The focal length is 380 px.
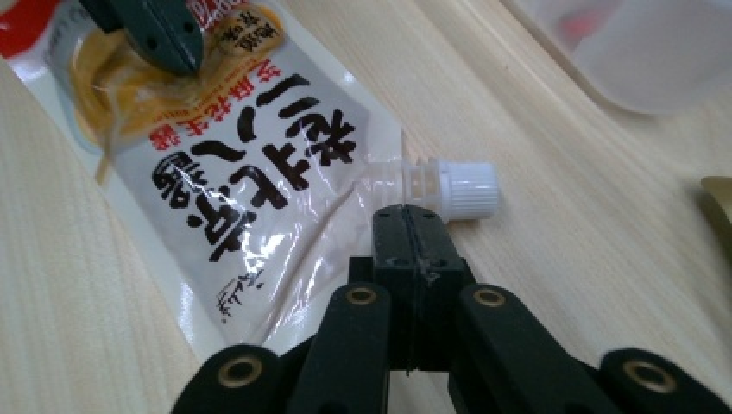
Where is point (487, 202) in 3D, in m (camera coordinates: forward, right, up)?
(0.115, 0.037, 0.001)

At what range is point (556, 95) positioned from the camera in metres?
0.138

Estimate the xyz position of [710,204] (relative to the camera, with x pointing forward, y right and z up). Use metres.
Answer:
(0.122, 0.113, 0.001)

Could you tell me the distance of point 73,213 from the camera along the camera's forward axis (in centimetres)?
12.4

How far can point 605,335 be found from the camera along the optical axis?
10.8 centimetres

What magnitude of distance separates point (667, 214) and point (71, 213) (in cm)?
19.6

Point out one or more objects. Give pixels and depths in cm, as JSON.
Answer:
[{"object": "ribbed white plastic cap", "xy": [466, 187], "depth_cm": 11.5}]

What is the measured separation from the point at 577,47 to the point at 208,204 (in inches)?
5.11

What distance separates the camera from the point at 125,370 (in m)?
0.106

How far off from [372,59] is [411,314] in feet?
0.346

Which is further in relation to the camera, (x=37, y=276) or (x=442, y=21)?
(x=442, y=21)

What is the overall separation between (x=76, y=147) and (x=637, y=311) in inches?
7.49

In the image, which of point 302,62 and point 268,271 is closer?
point 268,271

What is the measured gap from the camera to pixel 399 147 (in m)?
0.129

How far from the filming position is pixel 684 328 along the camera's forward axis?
109 millimetres

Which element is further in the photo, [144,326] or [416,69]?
[416,69]

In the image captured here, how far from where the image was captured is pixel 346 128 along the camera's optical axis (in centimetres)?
11.8

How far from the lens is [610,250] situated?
0.383 feet
